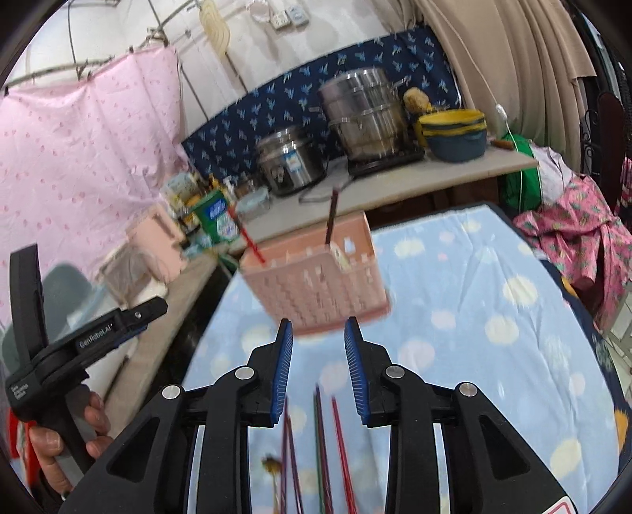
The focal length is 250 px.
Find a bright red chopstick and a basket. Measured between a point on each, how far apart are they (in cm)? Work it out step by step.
Bright red chopstick: at (343, 463), depth: about 20.4 cm
Basket: at (306, 284), depth: about 32.0 cm
Gap in the image plane: about 19.7 cm
Depth gap = 32.0 - 20.4 = 11.6 cm
Distance = sqrt(gap in the image plane^2 + depth gap^2) = sqrt(19.7^2 + 11.6^2) = 22.9 cm
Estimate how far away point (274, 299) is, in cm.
34.2
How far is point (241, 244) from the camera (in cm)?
77.5
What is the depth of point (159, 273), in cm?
70.6
